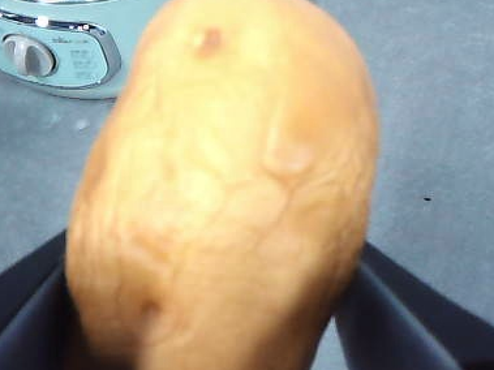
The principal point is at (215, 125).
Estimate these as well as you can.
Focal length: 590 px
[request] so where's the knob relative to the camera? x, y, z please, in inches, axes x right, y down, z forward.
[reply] (-5.3, -1.9, 17.0)
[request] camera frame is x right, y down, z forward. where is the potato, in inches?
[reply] (0.0, 0.5, 3.3)
